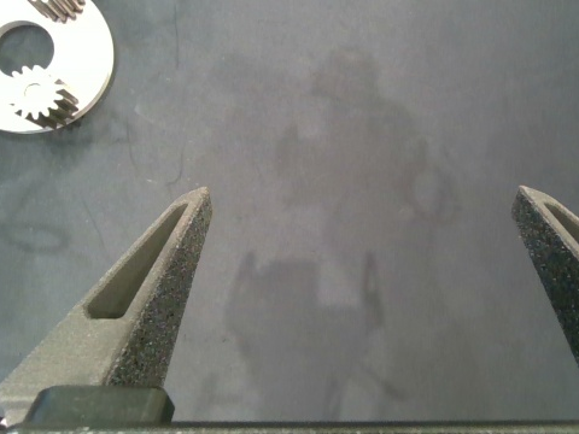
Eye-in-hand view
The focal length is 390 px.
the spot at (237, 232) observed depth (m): 0.344
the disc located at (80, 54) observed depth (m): 0.346
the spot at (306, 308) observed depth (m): 0.340
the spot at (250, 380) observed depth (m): 0.334
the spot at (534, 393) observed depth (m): 0.336
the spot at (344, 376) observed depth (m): 0.335
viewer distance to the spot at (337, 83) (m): 0.356
